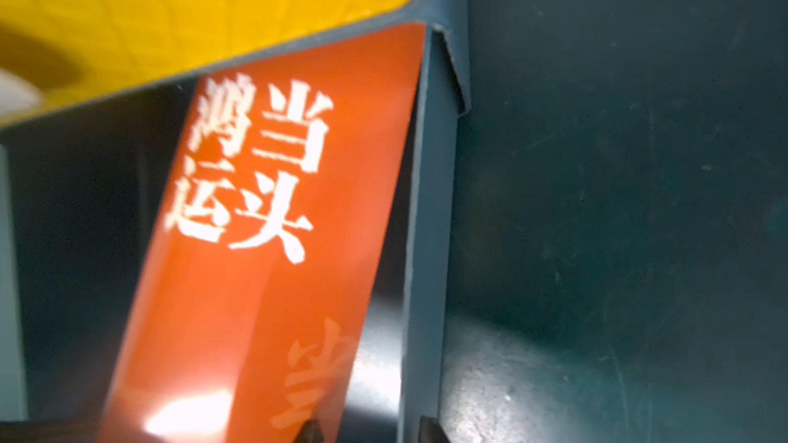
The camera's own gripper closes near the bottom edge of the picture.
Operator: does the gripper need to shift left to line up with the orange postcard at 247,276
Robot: Yes.
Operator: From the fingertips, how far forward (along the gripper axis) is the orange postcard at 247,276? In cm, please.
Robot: 1.3 centimetres.
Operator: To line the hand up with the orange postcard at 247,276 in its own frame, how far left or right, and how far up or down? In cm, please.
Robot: 3.0 centimetres to the left and 4.3 centimetres up.
